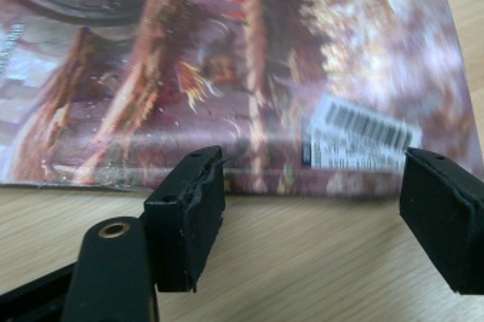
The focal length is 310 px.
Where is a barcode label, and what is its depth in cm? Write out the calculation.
Pixel: (363, 138)
Opposite edges: (350, 169), (372, 111)
Span in the image = sqrt((372 - 350)^2 + (169 - 111)^2) = 62 px
Physical span: about 2.5 cm
Distance from the camera = focal length * physical span / span in the image = 310 * 2.5 / 62 = 12.5 cm
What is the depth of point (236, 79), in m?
0.115
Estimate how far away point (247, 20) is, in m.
0.134
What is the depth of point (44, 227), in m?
0.106
